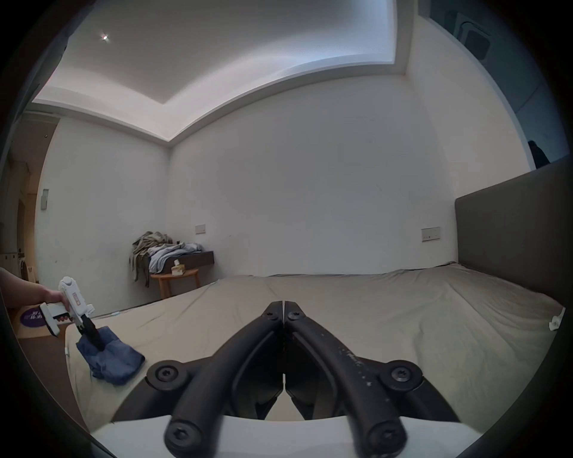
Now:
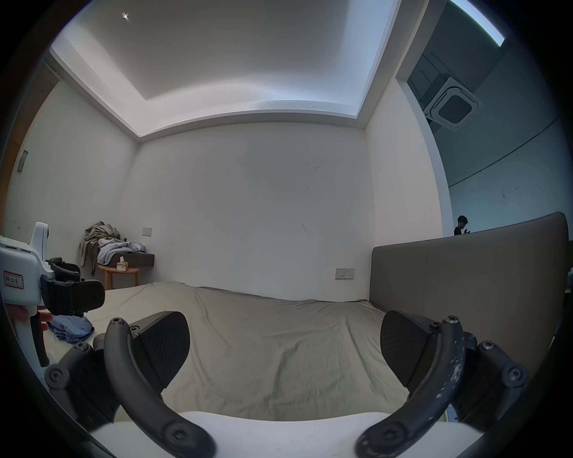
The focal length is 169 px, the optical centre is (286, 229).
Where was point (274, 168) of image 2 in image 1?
[328, 128]
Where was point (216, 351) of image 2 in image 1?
hidden
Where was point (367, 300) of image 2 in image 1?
[456, 261]
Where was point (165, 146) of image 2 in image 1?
[198, 141]
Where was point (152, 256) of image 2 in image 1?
[211, 253]
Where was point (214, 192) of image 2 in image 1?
[266, 169]
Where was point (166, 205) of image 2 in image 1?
[216, 197]
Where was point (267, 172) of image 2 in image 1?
[321, 134]
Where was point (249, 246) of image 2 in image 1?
[321, 219]
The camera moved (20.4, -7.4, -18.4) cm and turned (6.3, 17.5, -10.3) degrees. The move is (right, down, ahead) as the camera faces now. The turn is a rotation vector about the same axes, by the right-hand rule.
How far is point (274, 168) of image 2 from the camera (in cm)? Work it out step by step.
Match in image 1: (328, 128)
Lens distortion: too large to triangulate
Estimated depth: about 161.5 cm
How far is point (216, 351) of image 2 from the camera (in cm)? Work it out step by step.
Match in image 1: hidden, so can't triangulate
Estimated depth: about 51.2 cm
